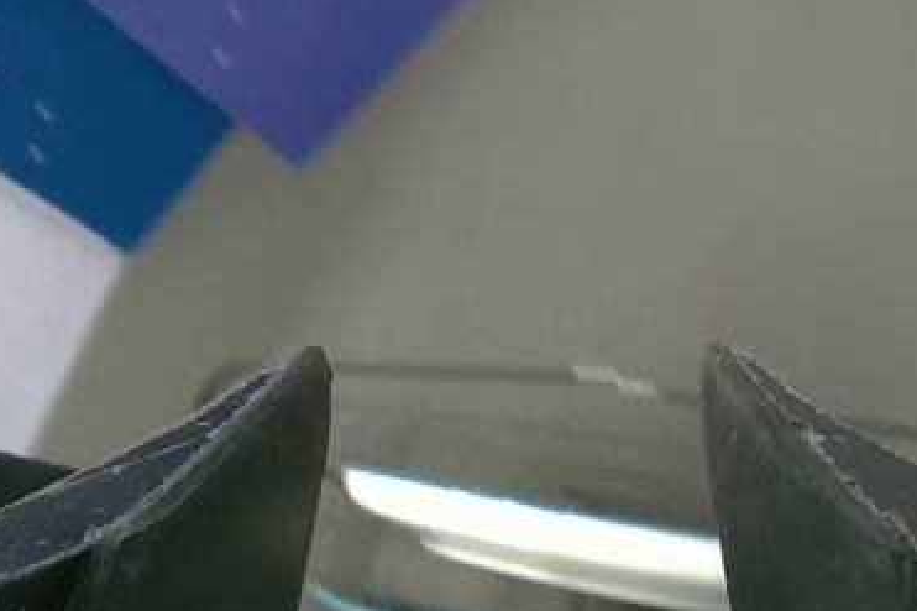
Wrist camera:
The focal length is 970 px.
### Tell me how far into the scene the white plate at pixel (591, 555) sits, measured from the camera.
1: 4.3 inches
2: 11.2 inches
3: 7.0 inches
2

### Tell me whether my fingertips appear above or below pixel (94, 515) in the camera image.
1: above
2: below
1

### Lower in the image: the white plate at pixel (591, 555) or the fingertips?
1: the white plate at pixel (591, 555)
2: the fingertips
1

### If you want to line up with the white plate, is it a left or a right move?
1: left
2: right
2

